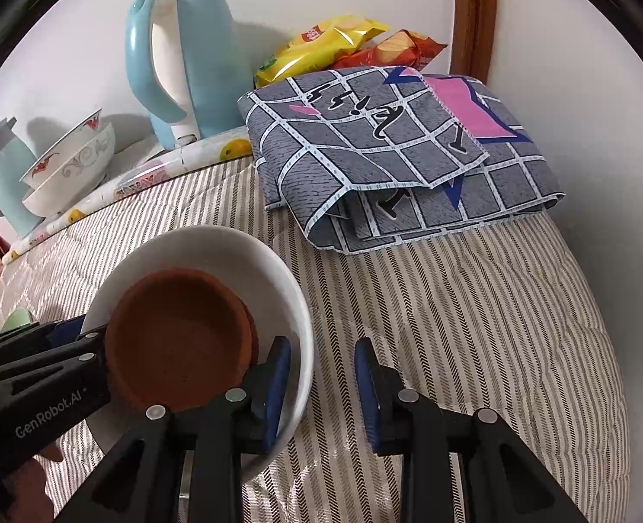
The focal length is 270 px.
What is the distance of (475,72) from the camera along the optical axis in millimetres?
330

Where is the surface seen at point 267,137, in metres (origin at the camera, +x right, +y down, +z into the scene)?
(-0.038, -0.088, 0.173)

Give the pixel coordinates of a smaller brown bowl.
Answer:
(176, 342)

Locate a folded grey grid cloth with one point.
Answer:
(396, 156)

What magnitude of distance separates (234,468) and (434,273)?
0.162 m

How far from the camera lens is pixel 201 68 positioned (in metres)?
0.208

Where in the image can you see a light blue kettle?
(189, 65)

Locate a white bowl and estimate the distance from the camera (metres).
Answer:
(215, 251), 0.126 metres

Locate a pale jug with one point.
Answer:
(3, 177)

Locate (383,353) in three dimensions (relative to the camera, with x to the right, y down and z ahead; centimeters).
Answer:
(3.5, 5.2, 14.2)

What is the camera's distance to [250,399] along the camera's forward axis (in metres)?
0.072

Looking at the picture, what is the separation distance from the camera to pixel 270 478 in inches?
4.11

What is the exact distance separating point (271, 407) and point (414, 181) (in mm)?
159

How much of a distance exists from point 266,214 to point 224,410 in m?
0.166

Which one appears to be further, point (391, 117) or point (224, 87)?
point (224, 87)

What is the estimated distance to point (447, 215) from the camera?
189mm

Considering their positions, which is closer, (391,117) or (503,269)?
(503,269)

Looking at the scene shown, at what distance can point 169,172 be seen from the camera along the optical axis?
244mm

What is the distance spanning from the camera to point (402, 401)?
2.82 inches

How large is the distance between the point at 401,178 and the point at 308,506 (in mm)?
203

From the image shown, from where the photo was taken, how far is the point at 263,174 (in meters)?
0.202
